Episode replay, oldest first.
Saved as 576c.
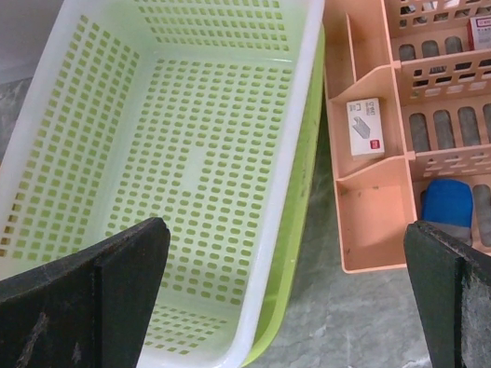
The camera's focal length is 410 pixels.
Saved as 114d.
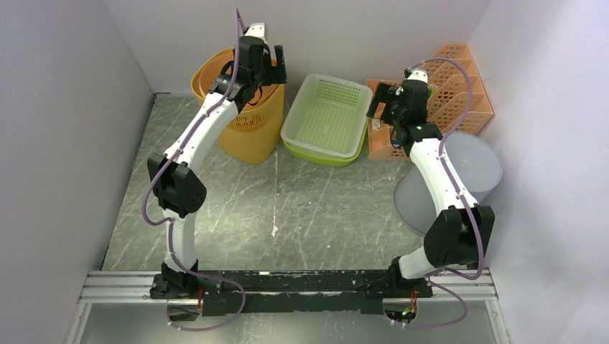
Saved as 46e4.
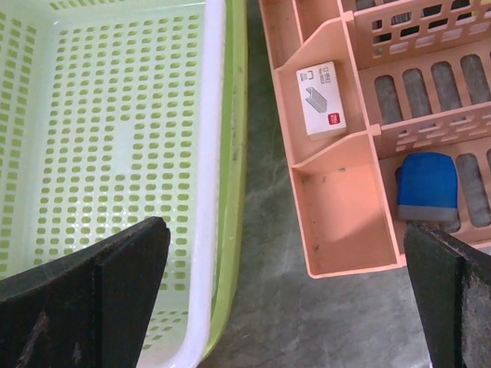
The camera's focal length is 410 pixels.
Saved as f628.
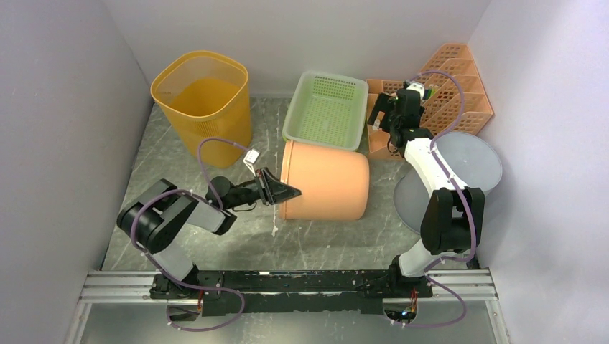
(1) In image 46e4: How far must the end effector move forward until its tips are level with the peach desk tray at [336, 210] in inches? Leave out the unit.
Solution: 4.4
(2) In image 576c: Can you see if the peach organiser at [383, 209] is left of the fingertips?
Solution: No
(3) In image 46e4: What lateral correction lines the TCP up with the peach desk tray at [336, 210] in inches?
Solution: right 1.4
